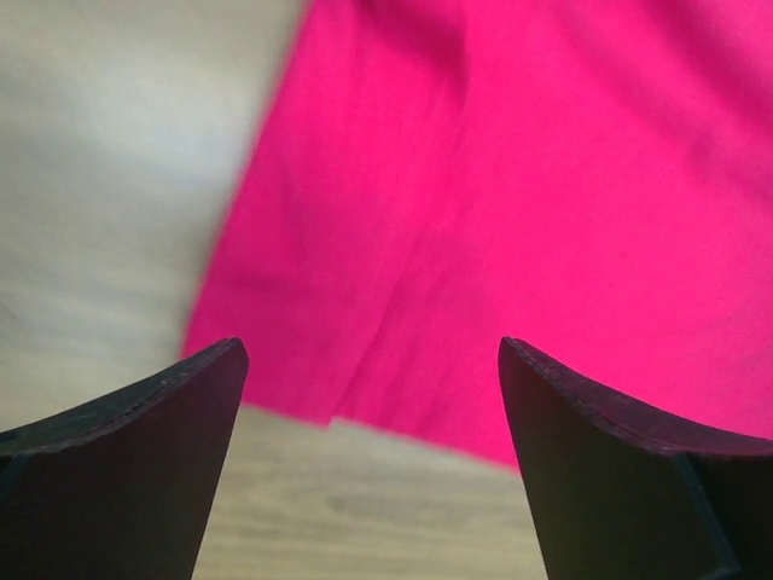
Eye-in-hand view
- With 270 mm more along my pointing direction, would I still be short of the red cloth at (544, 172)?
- no
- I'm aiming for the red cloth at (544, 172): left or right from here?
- right
